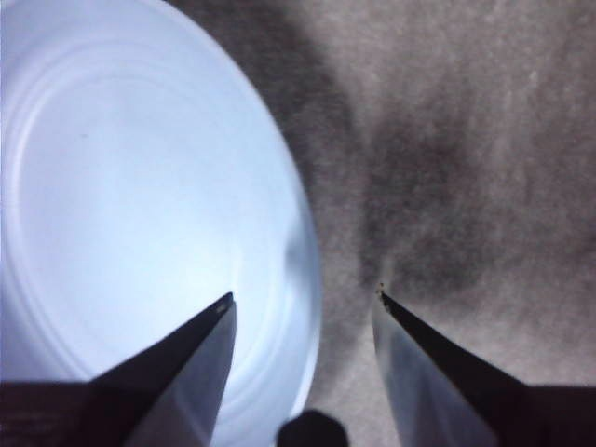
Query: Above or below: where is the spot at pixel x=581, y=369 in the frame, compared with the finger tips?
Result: below
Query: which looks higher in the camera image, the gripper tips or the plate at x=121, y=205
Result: the plate at x=121, y=205
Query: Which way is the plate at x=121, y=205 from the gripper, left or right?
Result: left
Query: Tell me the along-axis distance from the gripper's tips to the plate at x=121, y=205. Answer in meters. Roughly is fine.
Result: around 0.05 meters
